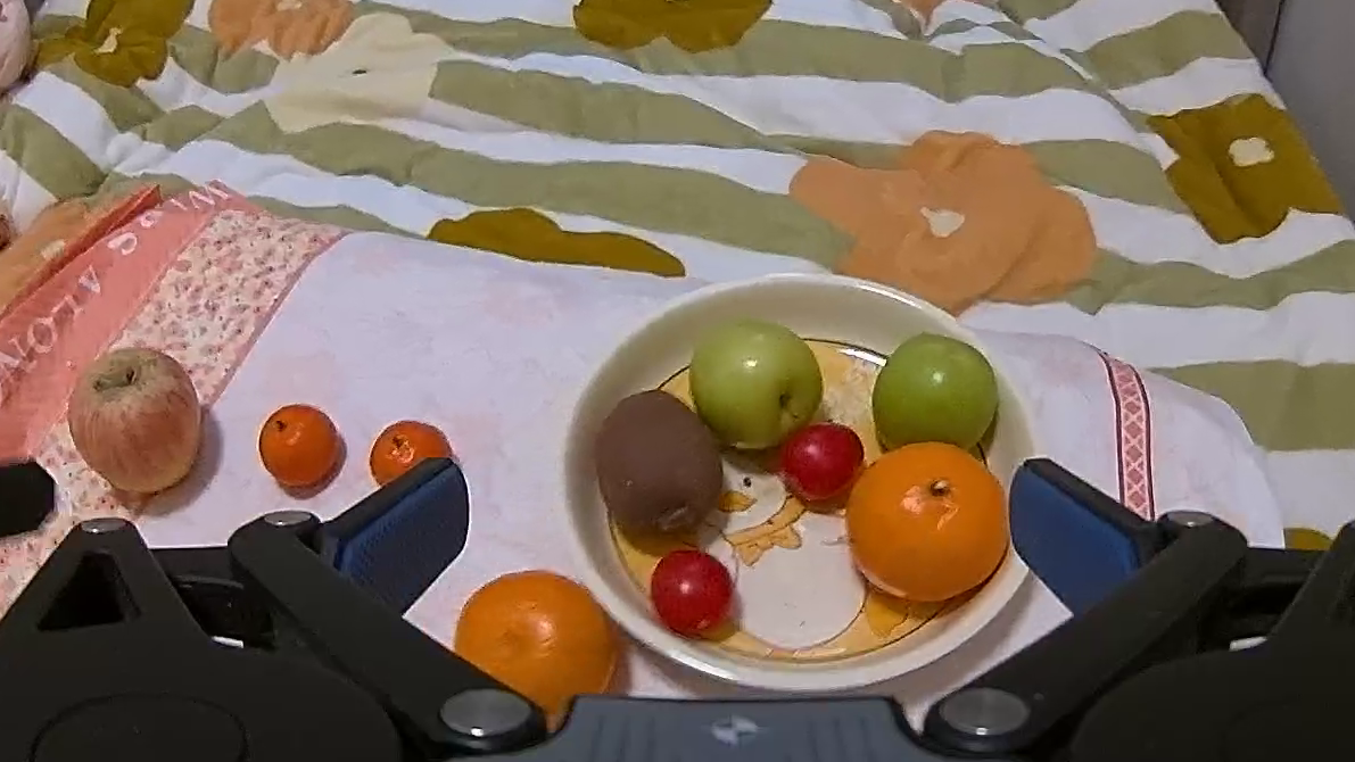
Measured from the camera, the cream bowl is three hundred ninety-three millimetres away.
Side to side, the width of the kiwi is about forty-nine millimetres.
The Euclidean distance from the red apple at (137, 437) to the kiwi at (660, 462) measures two hundred thirty-nine millimetres.
